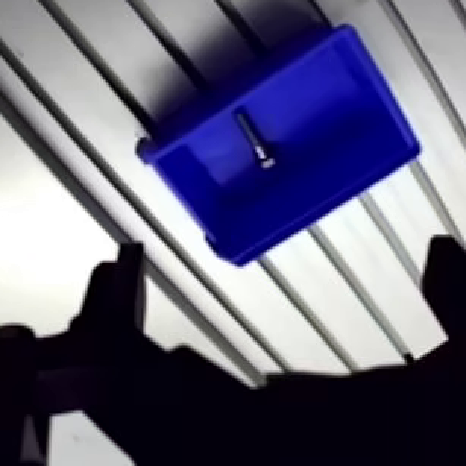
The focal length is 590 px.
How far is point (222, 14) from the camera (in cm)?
40.6
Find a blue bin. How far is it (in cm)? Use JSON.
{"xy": [314, 97], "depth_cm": 42.8}
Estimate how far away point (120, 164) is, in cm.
45.2
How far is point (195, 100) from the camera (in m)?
0.42
